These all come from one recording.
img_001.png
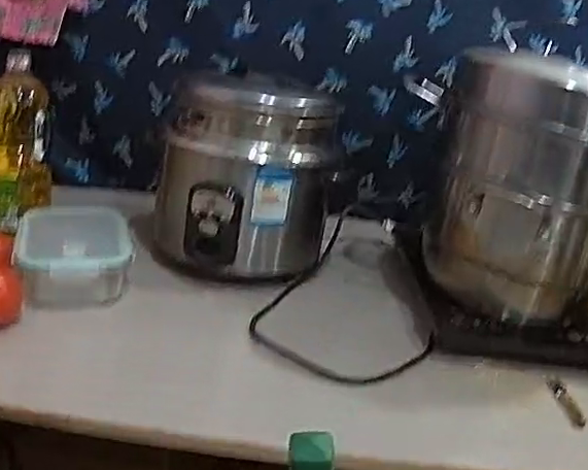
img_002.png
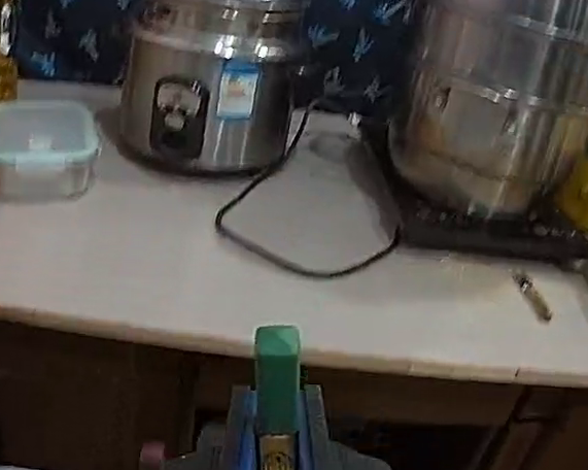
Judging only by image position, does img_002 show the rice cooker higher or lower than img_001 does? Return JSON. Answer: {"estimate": "higher"}
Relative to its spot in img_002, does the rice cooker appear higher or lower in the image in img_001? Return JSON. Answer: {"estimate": "lower"}
